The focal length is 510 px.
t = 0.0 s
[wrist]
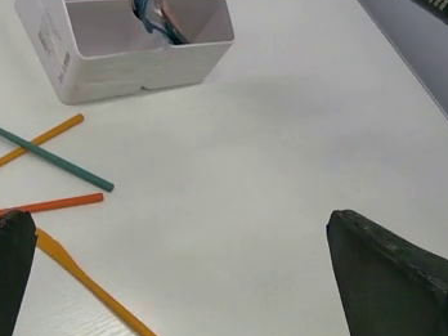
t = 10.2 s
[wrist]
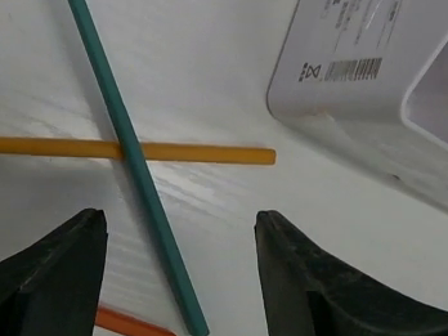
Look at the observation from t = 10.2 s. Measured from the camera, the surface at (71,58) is 169 millimeters away.
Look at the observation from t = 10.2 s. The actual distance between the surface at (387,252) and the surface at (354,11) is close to 143 millimeters.
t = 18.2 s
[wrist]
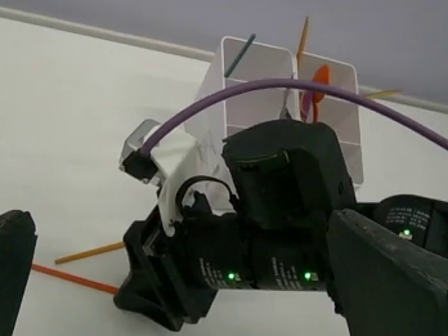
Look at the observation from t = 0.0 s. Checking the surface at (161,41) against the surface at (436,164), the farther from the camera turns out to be the surface at (436,164).
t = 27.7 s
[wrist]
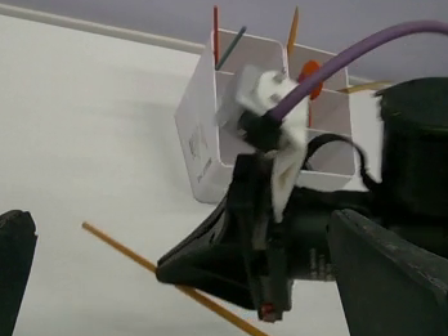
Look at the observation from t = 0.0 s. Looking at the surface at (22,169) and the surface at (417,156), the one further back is the surface at (417,156).
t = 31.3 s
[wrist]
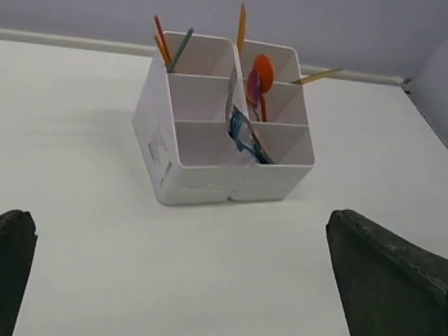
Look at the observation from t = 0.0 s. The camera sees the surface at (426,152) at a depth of 730 millimeters.
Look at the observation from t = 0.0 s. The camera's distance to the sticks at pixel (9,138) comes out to 429 millimeters.
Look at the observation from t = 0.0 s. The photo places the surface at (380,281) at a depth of 113 millimeters.
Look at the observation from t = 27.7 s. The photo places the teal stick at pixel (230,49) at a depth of 578 millimeters.
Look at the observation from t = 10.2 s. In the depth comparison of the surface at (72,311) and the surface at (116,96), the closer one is the surface at (72,311).
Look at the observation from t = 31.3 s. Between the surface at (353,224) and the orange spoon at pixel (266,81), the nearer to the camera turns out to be the surface at (353,224).
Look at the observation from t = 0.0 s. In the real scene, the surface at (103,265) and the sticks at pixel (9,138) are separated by 138 millimeters, point to point.
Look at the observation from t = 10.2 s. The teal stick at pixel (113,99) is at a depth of 174 millimeters.
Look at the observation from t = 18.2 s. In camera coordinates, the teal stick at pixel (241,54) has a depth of 580 millimeters.
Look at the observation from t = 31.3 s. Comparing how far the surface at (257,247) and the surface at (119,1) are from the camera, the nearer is the surface at (257,247).
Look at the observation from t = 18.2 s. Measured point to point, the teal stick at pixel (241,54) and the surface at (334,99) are 127 millimeters apart.
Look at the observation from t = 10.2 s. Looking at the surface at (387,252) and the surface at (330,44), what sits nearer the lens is the surface at (330,44).
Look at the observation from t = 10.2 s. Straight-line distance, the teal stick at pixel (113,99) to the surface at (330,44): 82 millimeters.
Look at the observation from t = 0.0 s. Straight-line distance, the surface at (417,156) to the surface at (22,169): 529 millimeters.
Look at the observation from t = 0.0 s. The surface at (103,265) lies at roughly 416 millimeters from the camera.
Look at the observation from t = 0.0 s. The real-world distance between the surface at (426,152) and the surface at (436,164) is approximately 21 millimeters.
